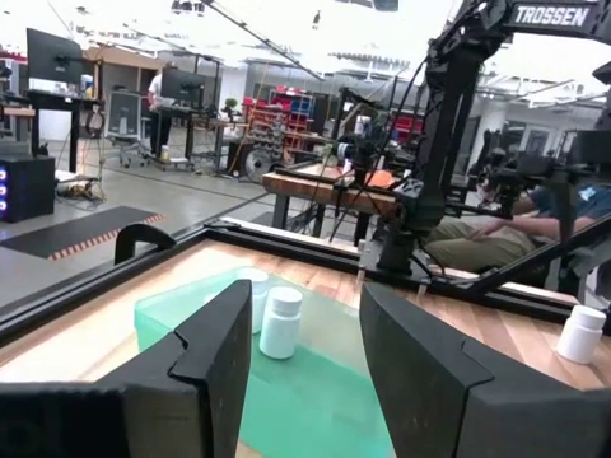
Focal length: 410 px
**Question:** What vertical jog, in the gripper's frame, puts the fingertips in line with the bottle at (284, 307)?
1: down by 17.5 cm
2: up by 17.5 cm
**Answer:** 1

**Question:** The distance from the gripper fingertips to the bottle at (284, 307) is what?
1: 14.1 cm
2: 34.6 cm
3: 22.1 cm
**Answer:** 2

